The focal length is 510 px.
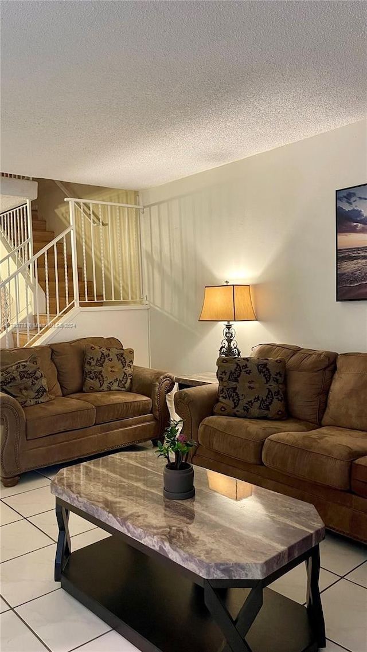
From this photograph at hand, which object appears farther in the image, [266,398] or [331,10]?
[266,398]

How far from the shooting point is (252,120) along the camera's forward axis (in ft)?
11.5

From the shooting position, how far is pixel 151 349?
5797 mm

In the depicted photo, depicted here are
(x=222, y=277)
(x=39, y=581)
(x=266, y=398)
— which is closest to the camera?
(x=39, y=581)

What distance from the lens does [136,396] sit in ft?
14.6

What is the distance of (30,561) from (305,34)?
292 centimetres

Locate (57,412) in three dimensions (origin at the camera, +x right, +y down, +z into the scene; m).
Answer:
(-0.96, 0.66, 3.88)

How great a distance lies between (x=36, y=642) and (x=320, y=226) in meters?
3.21

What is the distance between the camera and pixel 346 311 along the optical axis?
3.76 m

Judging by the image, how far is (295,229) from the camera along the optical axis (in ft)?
13.5

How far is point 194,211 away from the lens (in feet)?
16.8

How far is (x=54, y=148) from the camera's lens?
4.07 meters

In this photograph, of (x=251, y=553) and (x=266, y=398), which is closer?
(x=251, y=553)

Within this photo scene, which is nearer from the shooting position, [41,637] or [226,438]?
[41,637]

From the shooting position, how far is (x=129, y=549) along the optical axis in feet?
8.32

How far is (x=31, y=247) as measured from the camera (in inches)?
261

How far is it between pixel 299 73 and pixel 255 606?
259 cm

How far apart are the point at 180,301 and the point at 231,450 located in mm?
2377

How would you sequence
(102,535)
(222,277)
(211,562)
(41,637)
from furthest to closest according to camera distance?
(222,277) > (102,535) > (41,637) > (211,562)

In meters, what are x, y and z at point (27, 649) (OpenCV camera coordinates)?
(-0.61, 1.26, 1.98)

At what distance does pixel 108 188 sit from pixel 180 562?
5.68 m

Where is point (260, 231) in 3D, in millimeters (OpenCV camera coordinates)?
(667, -815, 4410)

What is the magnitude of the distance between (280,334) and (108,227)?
8.92 ft
